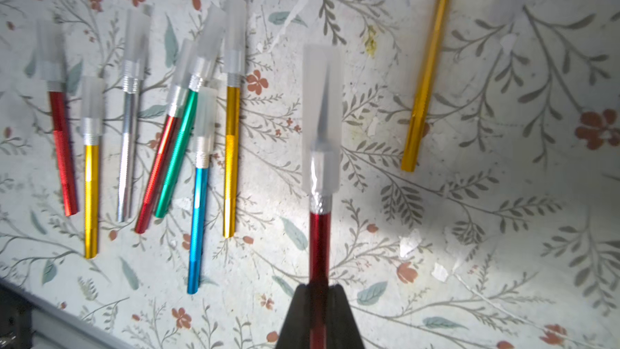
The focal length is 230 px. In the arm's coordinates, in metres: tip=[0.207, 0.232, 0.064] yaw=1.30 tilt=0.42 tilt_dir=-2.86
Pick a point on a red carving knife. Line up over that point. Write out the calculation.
Red carving knife: pixel (319, 245)
Going straight down, the gripper lands at: (344, 241)
Gap right in the image ≈ 0.001 m
Gap up in the image ≈ 0.026 m
Image right, in the arm's axes = (cos(yaw), sin(yaw)) = (cos(1.30), sin(1.30)) = (0.267, 0.964)
Image up, in the arm's axes = (-sin(yaw), cos(yaw)) = (-0.964, 0.267)
Move = gap right · image right + gap up · image up = 0.001 · (0.267, 0.964) + 0.026 · (-0.964, 0.267) = (-0.025, 0.008) m
Target = tip + move = (0.207, 0.232) + (-0.025, 0.008) = (0.182, 0.240) m
Length of the move = √((-0.025)² + 0.008²) = 0.026 m
Already lined up (within 0.02 m)? 0.026 ≥ 0.02, so no
